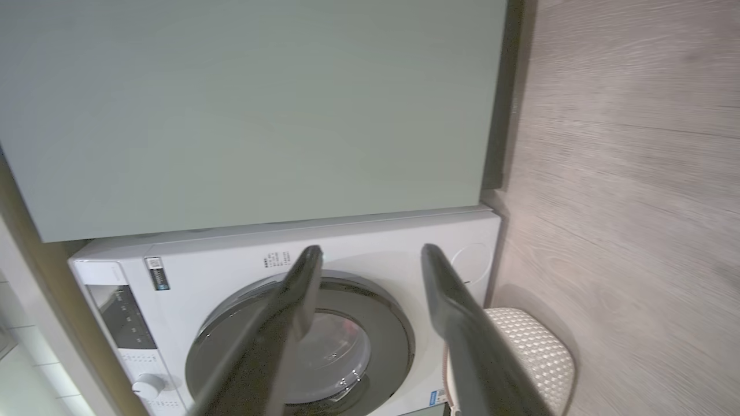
Operator: Nearer to camera: the spot at pixel (655, 90), or the spot at pixel (136, 149)?
Robot: the spot at pixel (655, 90)
Operator: Estimate depth: the spot at pixel (199, 298).
Robot: I'd estimate 0.537 m.
Operator: In this photo, does the spot at pixel (605, 348) lie less than 0.84 m from the point the shot was taken from?
Robot: Yes
Operator: Give me the range from the camera to the spot at pixel (187, 397).
Robot: It's roughly 0.625 m from the lens.
